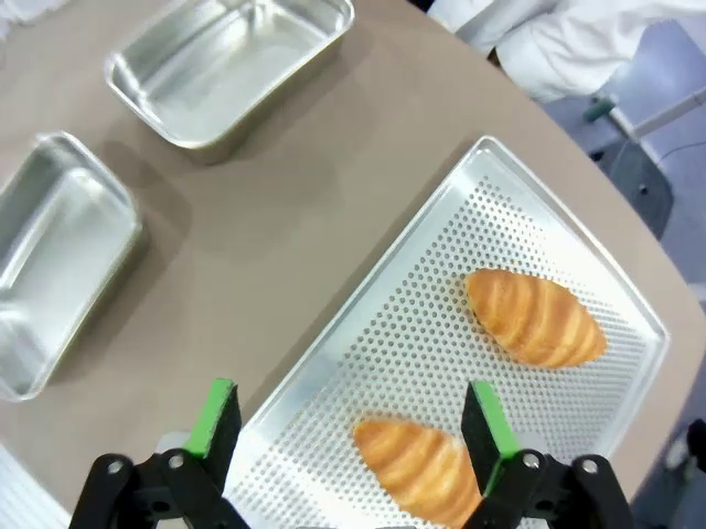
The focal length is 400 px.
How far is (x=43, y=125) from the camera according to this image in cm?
27.8

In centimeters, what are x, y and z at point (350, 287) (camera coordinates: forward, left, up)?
(30.7, 0.3, -1.2)

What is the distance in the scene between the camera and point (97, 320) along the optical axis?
10.75 inches

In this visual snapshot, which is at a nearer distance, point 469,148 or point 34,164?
point 34,164

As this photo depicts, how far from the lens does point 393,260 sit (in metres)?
0.31

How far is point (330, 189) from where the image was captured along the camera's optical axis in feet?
1.02

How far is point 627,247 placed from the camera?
35.3 centimetres

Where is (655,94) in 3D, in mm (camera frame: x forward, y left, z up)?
(1532, -1602, 943)

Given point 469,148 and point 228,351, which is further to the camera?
point 469,148

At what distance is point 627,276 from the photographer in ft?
1.15

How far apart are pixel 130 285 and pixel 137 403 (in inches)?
3.71

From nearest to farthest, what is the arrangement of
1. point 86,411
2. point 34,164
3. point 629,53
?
point 34,164, point 86,411, point 629,53

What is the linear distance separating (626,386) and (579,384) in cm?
7.0

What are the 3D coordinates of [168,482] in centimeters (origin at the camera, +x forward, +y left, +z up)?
(7.8, 4.4, -5.0)

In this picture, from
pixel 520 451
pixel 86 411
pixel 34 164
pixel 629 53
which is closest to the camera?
pixel 520 451

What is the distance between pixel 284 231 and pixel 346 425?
0.519ft

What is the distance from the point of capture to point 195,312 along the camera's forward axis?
288 millimetres

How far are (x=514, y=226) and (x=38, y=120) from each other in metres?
0.46

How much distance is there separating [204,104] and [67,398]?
276mm

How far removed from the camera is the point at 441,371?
12.18 inches

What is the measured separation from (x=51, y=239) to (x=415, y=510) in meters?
0.36

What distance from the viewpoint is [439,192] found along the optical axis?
12.44 inches
